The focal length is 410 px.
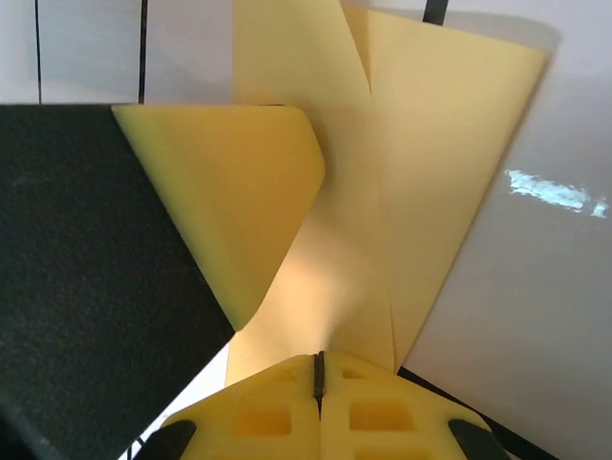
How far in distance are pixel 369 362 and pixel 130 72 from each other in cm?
12.2

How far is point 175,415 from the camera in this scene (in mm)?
66

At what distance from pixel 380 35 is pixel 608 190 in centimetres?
4.6

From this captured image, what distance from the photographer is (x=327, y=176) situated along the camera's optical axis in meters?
0.088

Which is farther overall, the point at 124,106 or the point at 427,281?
the point at 427,281

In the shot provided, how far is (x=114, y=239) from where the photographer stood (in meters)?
0.050

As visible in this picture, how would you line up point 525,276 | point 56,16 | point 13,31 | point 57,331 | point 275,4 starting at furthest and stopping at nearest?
point 13,31 → point 56,16 → point 275,4 → point 525,276 → point 57,331

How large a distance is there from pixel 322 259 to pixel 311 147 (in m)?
0.027

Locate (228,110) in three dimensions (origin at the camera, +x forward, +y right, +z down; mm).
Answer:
(60, -12, -18)

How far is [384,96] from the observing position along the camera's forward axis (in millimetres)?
76

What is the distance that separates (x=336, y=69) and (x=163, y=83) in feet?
0.227

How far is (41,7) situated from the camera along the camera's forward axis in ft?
0.604

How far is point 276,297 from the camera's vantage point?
0.105 meters

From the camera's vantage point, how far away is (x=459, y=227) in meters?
0.071

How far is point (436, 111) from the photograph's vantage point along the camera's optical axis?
0.233ft

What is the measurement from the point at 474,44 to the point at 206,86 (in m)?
0.073

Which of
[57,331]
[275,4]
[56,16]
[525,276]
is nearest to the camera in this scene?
[57,331]

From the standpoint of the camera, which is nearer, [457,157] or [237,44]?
[457,157]

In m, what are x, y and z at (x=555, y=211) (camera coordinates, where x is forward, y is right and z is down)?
(0.061, 0.038, -0.003)

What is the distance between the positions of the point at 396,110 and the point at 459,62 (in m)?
0.014

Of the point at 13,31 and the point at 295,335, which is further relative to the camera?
the point at 13,31

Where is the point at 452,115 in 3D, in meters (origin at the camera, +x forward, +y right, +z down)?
(0.069, 0.025, -0.020)

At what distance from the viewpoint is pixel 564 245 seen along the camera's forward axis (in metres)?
0.061
